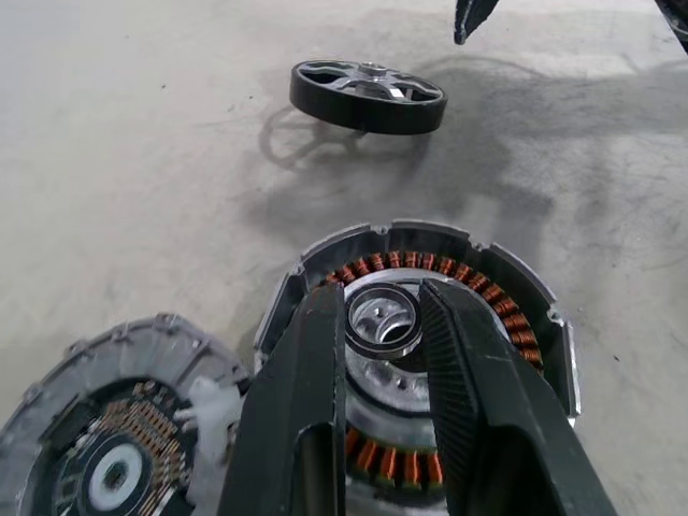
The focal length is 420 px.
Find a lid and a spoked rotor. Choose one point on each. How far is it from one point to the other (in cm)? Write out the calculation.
Lid: pixel (106, 452), depth ≈ 12.2 cm
Spoked rotor: pixel (369, 96), depth ≈ 19.9 cm
Offset across the image ≈ 15.6 cm
Depth offset = 19.9 - 12.2 = 7.7 cm
Straight-line distance = sqrt(offset across the image^2 + depth offset^2) = sqrt(15.6^2 + 7.7^2) = 17.4 cm
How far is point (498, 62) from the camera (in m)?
0.277
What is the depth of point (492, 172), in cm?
21.3
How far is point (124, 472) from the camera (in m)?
0.117
